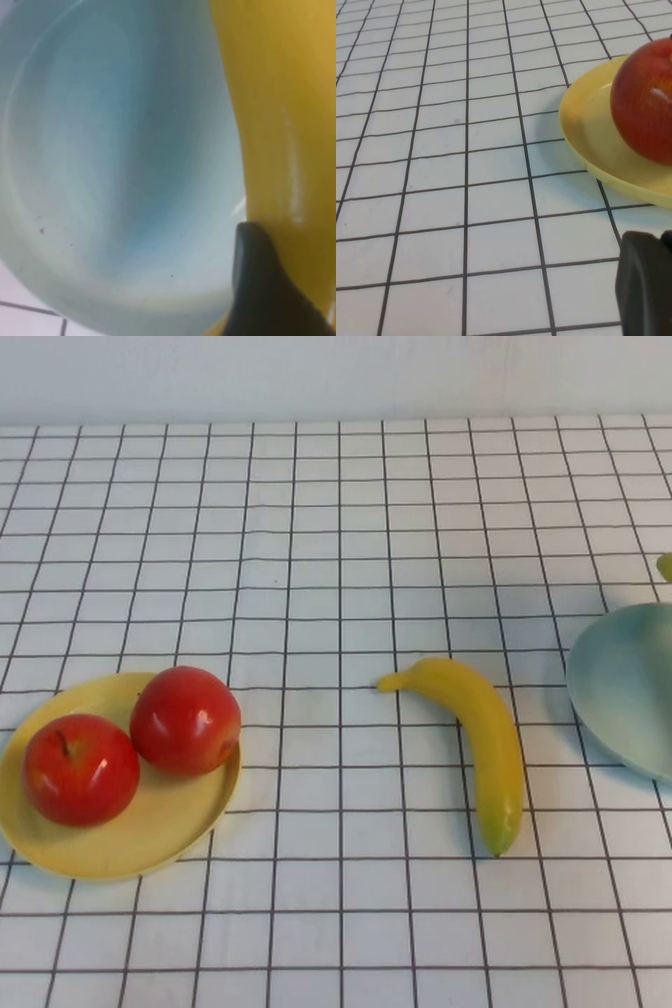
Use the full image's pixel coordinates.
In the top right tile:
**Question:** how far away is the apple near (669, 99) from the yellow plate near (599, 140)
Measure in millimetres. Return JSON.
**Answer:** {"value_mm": 86}

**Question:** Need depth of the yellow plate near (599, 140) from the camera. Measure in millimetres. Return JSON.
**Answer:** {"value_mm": 337}

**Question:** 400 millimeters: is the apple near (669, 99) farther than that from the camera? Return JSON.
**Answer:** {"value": false}

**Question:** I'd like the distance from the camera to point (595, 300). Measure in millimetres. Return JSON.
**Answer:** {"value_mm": 241}

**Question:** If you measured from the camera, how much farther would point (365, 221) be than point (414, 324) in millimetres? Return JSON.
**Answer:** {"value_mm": 65}

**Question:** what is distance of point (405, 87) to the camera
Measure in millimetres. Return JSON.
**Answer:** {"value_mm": 447}

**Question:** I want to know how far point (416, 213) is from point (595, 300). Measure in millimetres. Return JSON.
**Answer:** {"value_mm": 140}

